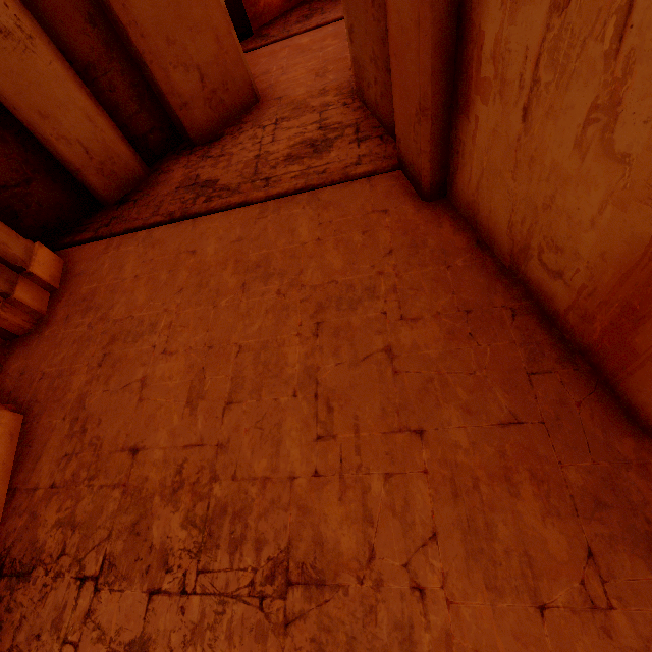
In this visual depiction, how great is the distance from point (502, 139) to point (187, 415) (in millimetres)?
3998

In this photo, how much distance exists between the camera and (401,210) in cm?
431

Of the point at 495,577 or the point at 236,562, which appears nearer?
the point at 495,577

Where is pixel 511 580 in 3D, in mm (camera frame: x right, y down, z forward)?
(1252, 1712, 2195)

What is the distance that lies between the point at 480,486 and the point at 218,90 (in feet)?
26.2

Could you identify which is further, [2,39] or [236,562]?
[2,39]

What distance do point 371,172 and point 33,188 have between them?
19.7 ft

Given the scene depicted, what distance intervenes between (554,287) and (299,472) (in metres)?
2.76

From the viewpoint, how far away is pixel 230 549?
272 centimetres

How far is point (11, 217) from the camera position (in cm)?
584

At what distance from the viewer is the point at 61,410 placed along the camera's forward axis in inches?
158

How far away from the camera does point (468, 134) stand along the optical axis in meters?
3.25

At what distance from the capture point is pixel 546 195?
8.27 ft

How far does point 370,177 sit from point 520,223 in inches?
99.2

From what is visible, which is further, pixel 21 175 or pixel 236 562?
pixel 21 175

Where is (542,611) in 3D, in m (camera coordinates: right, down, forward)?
(1.38, 1.83, 2.08)

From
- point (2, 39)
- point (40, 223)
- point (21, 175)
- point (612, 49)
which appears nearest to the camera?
point (612, 49)

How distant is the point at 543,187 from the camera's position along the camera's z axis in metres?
2.52

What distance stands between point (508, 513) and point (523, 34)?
334 centimetres

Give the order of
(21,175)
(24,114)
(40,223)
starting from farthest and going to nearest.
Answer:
(40,223) > (21,175) > (24,114)

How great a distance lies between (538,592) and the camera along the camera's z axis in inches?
84.0

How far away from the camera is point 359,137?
549 cm

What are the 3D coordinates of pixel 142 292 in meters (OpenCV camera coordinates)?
(-2.71, -0.49, 4.80)
